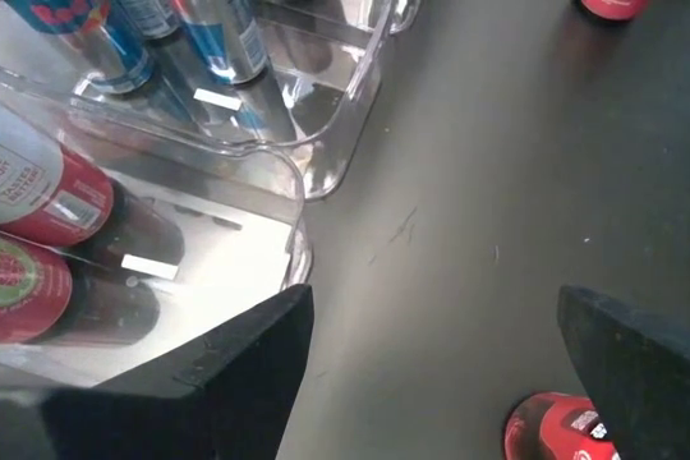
<question>the 3d offset from hand to the pinkish-red can @ (565, 428) in hand frame</question>
<answer>6.7 cm right, 9.6 cm down and 5.5 cm forward</answer>
